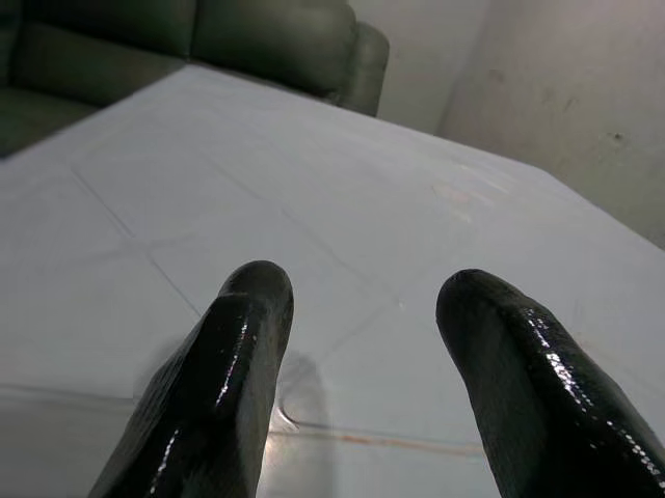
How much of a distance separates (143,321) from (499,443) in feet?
0.489

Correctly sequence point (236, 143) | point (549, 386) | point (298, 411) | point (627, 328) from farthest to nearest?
point (236, 143), point (627, 328), point (298, 411), point (549, 386)

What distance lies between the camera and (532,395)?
0.065 metres

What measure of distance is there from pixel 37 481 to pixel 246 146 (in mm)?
369

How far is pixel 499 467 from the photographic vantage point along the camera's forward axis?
76 mm

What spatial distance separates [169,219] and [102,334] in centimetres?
10.8

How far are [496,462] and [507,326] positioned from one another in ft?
0.085

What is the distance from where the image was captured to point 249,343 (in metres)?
0.067

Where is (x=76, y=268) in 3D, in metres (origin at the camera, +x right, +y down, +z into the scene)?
(-0.119, 0.007, 0.190)

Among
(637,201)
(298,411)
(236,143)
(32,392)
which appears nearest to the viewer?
(32,392)

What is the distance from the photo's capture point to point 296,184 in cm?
38.4

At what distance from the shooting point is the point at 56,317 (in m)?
0.161

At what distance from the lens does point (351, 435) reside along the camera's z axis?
0.159m

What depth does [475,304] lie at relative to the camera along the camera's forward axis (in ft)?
0.286

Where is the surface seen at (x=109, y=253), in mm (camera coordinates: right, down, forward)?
(-114, 0, 208)

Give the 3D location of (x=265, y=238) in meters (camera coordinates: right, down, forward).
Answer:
(-0.047, -0.009, 0.274)

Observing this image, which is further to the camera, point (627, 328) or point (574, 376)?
point (627, 328)

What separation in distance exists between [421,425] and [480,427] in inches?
3.86

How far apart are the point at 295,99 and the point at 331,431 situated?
2.347 feet

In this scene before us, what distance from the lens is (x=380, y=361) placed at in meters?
0.202

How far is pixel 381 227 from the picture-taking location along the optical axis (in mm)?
357

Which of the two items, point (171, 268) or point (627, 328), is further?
point (627, 328)

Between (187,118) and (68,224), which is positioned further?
(187,118)
